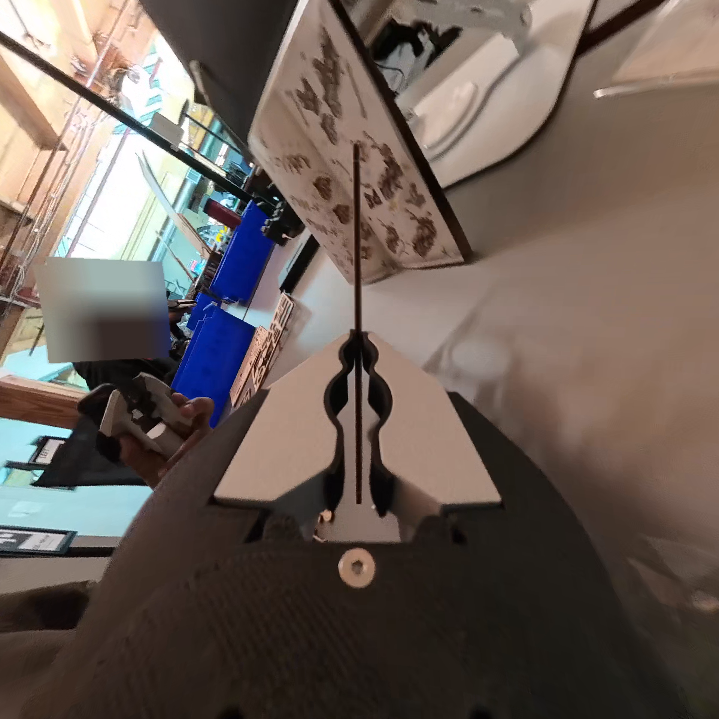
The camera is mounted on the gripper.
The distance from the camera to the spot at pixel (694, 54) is 5.6 inches.
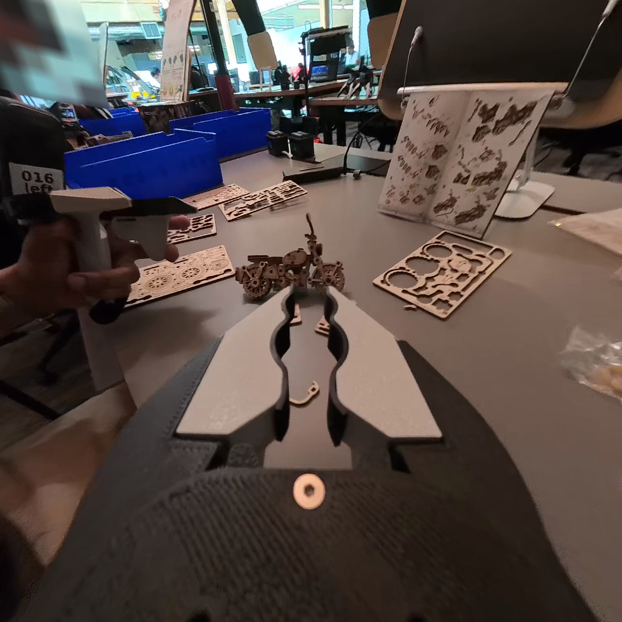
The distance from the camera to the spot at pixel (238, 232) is 17.6 inches.
